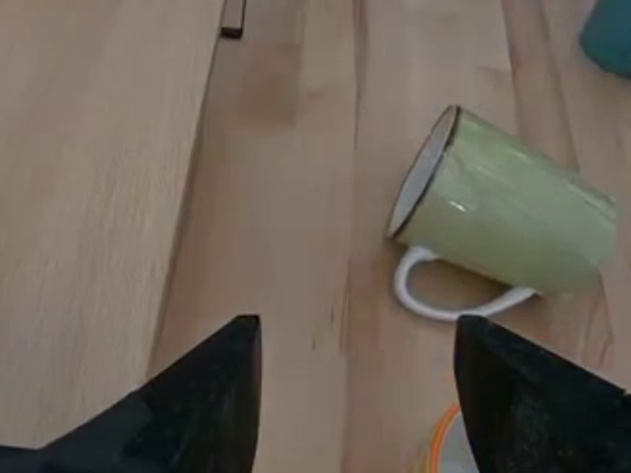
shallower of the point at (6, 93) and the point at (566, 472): The point at (566, 472)
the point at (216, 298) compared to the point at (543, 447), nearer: The point at (543, 447)
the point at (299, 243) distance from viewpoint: 42 centimetres
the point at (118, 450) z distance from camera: 6 centimetres
